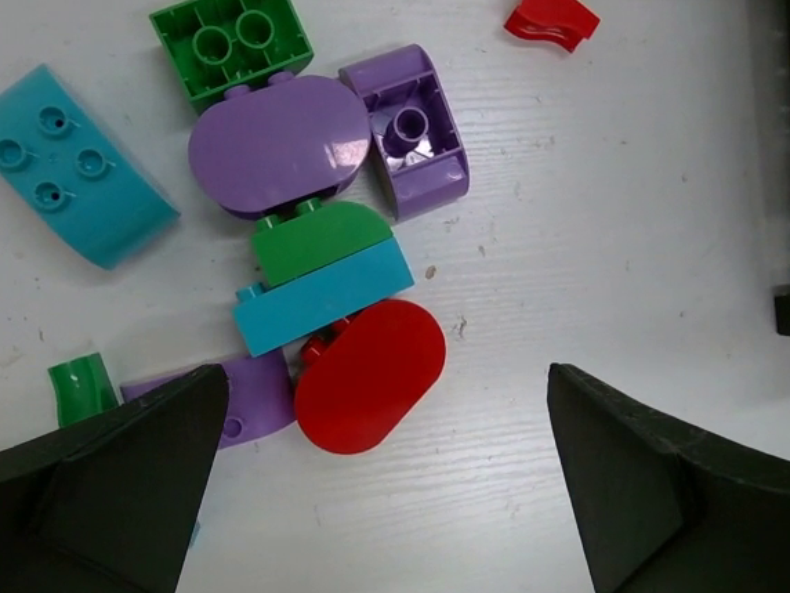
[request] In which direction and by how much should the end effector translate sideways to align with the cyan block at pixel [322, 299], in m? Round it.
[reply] left: 0.02
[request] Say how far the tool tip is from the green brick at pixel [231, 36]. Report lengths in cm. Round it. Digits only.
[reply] 14
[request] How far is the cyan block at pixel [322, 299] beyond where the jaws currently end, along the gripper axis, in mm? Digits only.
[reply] 44
